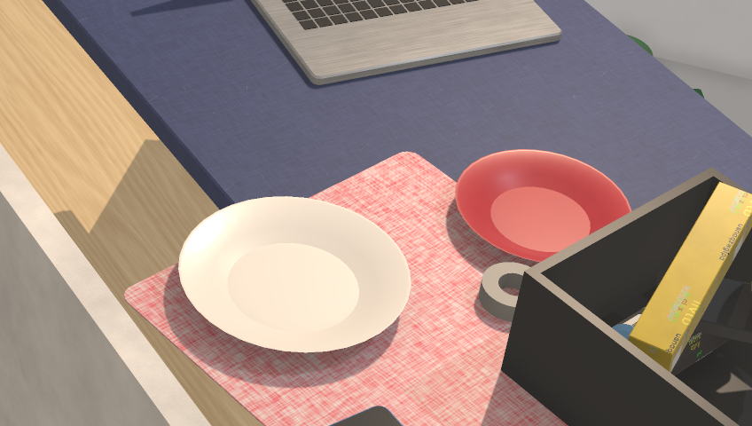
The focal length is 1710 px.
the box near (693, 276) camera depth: 1.47 metres.
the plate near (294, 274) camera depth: 1.60 metres.
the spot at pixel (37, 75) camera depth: 3.16 metres.
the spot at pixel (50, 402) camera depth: 1.11 metres.
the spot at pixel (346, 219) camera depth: 1.65 metres.
